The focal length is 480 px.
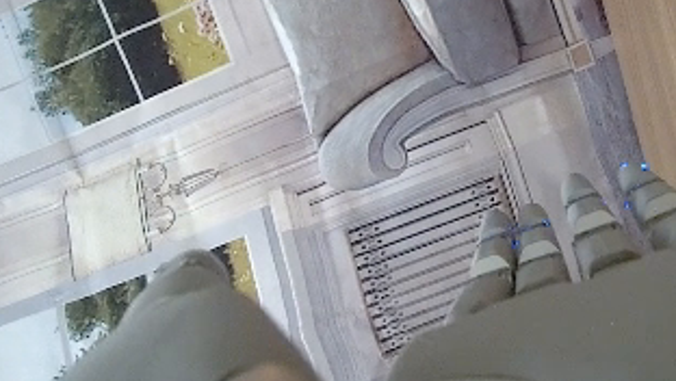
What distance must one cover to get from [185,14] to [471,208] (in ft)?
1.314

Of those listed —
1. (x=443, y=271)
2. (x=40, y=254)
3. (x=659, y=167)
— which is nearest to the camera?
(x=659, y=167)

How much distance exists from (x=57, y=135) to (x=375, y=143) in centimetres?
40.9

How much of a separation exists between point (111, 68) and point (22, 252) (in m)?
0.239

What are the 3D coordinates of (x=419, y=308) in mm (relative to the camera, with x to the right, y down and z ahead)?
(91, 117, 525)

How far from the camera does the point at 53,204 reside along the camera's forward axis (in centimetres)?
71.9

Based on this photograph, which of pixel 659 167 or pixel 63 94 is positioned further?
pixel 63 94

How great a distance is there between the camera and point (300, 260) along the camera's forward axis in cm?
57.8

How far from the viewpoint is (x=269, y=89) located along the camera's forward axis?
24.01 inches

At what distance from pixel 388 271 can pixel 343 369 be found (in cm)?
10.9

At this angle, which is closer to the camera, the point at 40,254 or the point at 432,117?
the point at 432,117

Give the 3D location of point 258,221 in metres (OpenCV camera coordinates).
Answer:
(-0.082, 0.032, 0.602)

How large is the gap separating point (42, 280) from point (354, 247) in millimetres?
396

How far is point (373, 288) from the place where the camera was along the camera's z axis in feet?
1.781

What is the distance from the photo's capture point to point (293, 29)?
1.927 ft

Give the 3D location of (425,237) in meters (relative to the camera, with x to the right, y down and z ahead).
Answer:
(0.099, 0.047, 0.525)

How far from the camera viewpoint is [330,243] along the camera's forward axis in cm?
56.5

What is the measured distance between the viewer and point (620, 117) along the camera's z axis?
1.497 feet

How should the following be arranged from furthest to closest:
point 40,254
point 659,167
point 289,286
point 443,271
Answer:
1. point 40,254
2. point 289,286
3. point 443,271
4. point 659,167

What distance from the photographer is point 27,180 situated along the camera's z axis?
2.377 ft

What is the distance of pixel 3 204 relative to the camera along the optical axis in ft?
2.421

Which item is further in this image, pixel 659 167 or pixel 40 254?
pixel 40 254

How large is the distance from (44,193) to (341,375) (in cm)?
43.8
